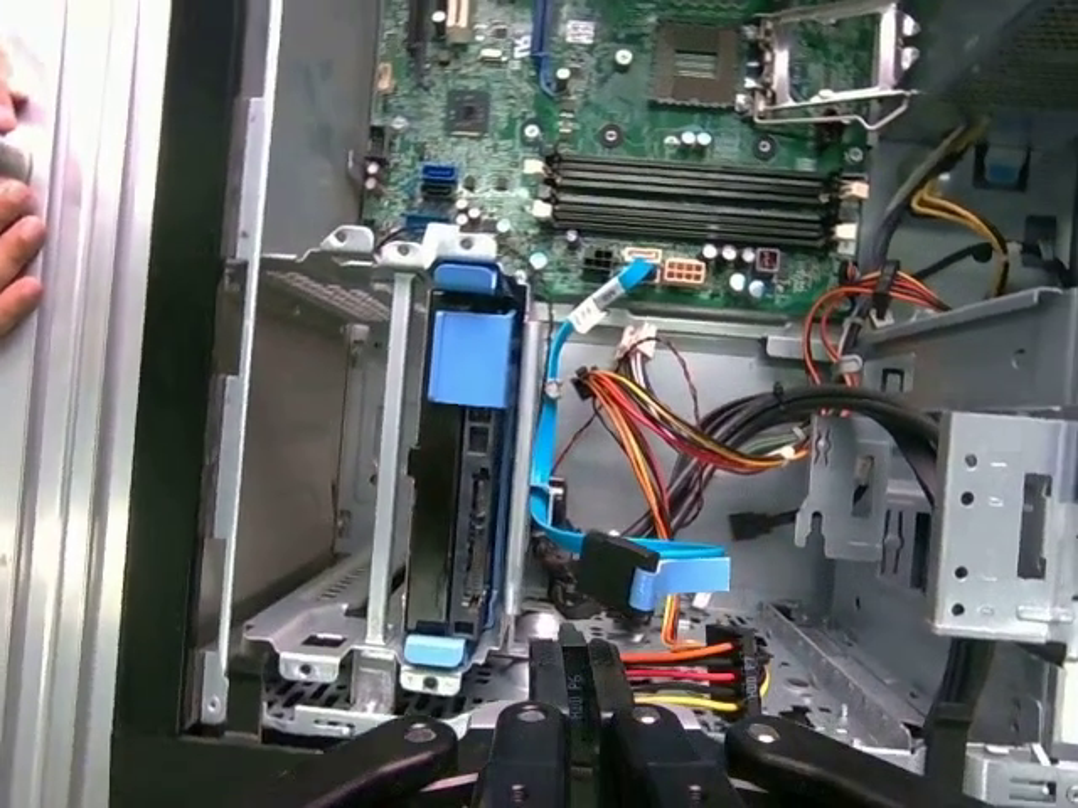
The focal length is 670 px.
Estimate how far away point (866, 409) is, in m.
0.26
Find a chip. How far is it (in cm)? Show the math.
Pixel: (698, 66)
Opposite edges: (654, 62), (738, 68)
Apparent size = √((738 − 654)² + (68 − 62)²) = 84 px
Real size ≈ 4.1 cm
Depth = focal length × real size ÷ apparent size = 670 × 4.1 ÷ 84 = 32.7 cm
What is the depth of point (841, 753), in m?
0.10
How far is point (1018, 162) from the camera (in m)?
0.33
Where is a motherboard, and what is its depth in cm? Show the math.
Pixel: (581, 130)
Opposite edges: (370, 150), (867, 159)
Apparent size = √((867 − 370)² + (159 − 150)²) = 497 px
Real size ≈ 24.2 cm
Depth = focal length × real size ÷ apparent size = 670 × 24.2 ÷ 497 = 32.6 cm
